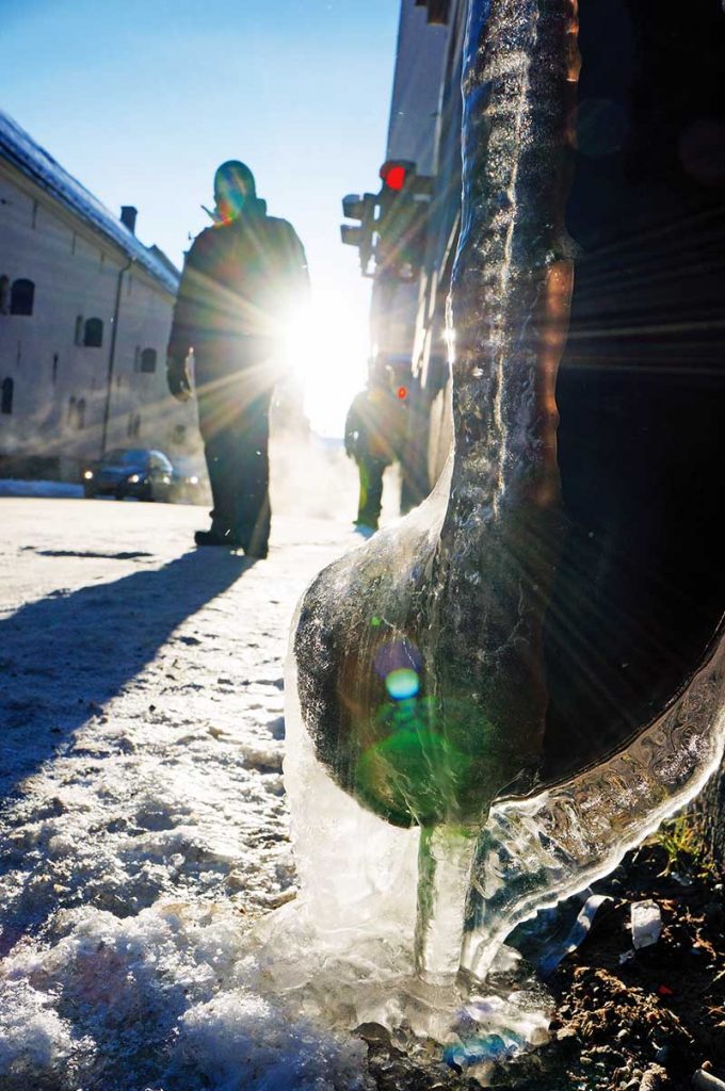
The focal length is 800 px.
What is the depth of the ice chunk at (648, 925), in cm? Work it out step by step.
Opposite edges: (642, 900), (648, 947)
True size ≈ 6.8 cm
Apparent size = √((648 − 642)² + (947 − 900)²) = 47 px
Distance from the camera = focal length × true size / apparent size = 800 × 6.8 / 47 = 115.7 cm
